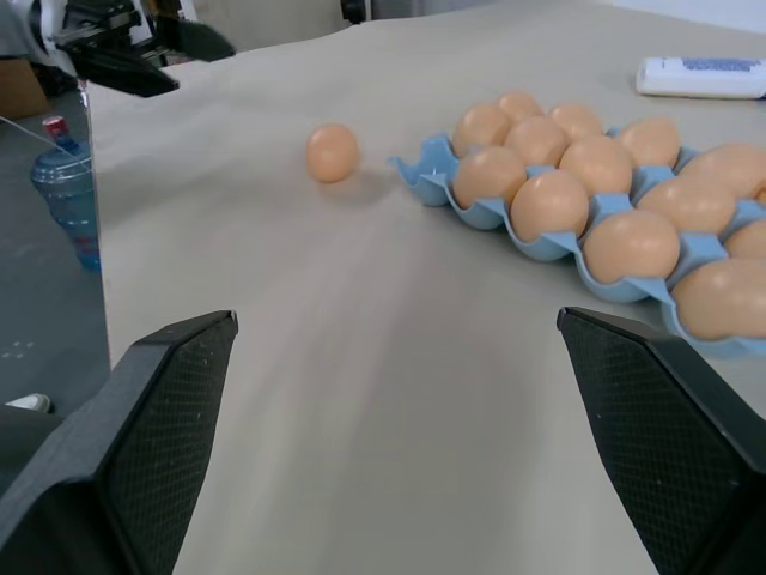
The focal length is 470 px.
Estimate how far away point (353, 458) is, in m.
0.192
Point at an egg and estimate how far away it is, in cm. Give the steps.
Location: (719, 298)
Opposite edges: (718, 260), (718, 339)
Span in the image = 339 - 260 = 79 px
Real span ~ 3.6 cm
Depth = focal length * real span / span in the image = 470 * 3.6 / 79 = 21.4 cm
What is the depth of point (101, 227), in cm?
34.0
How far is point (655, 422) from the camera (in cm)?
7.0
